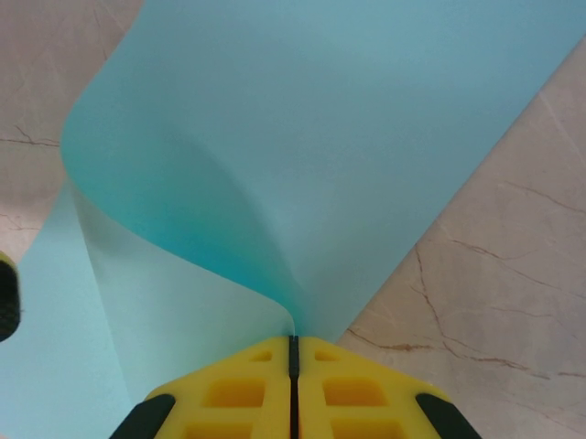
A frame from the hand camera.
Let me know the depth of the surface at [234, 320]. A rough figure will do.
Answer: Around 0.10 m.
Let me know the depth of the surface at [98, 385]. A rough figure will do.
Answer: Around 0.12 m.
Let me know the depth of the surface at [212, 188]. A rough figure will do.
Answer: Around 0.10 m.
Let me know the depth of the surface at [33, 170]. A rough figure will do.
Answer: Around 0.11 m.
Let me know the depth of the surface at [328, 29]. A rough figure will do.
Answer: Around 0.09 m.
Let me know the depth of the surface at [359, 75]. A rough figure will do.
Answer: Around 0.09 m.
